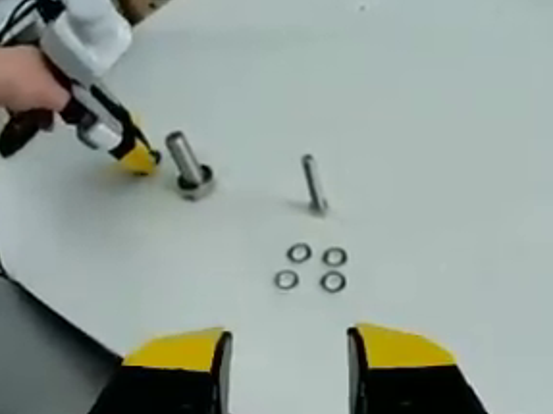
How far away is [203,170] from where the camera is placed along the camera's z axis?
39.6 centimetres

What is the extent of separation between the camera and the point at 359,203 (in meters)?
0.344

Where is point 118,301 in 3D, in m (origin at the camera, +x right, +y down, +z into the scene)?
(-0.136, 0.085, 0.331)

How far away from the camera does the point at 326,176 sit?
14.74 inches

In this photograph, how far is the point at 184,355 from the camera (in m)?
0.098

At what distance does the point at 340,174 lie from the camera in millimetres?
372

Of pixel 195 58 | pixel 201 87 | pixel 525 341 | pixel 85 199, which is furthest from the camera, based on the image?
pixel 195 58

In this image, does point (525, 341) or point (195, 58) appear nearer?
point (525, 341)

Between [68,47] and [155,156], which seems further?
[155,156]

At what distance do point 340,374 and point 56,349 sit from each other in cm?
24.5

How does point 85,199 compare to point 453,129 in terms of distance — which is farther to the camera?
point 85,199

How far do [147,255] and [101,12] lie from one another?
0.716 feet

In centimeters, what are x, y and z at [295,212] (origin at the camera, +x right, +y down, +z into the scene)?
(1.7, 0.5, 35.3)

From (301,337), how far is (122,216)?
0.752 feet

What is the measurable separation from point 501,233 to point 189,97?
16.47 inches

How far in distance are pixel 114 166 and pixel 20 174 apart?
18.7 cm

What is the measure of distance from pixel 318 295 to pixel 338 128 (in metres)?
0.192

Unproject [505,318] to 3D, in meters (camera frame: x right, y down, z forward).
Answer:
(0.157, 0.082, 0.244)

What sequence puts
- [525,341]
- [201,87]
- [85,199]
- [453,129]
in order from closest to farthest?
[525,341]
[453,129]
[85,199]
[201,87]

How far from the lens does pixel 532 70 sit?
40.4 cm

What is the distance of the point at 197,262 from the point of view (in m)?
0.342

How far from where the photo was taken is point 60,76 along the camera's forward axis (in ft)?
1.049

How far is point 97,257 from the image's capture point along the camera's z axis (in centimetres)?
37.0
